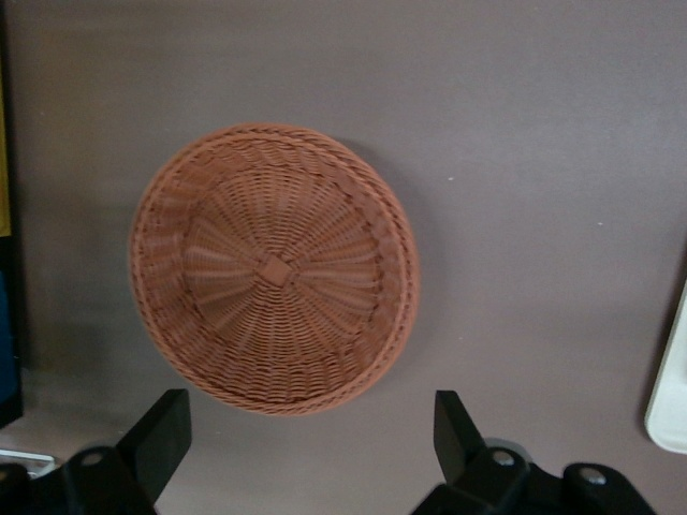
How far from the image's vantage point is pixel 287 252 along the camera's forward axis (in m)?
0.436

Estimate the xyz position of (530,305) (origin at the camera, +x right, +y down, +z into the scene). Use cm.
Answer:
(19.1, 4.4, 43.0)

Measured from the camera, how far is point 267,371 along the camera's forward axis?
18.33 inches

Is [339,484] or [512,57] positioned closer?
[512,57]

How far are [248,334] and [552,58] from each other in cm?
40.9

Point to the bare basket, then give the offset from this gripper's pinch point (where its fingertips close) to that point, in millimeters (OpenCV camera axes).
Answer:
(273, 268), offset (-66, -46, 280)

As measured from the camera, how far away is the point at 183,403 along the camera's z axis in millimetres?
144

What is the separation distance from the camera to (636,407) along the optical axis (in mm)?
439

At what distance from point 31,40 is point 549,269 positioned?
59.0cm

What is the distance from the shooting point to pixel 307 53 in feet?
1.326

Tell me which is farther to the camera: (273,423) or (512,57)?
(273,423)

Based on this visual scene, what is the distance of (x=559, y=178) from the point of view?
0.399m

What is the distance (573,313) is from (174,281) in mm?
424

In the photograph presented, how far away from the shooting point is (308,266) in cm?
43.6

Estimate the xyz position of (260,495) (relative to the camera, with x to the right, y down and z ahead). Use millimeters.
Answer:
(-111, 298, 532)

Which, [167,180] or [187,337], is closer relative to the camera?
[167,180]

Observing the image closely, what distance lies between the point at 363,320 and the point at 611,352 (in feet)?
0.851

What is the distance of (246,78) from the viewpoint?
41.7 centimetres
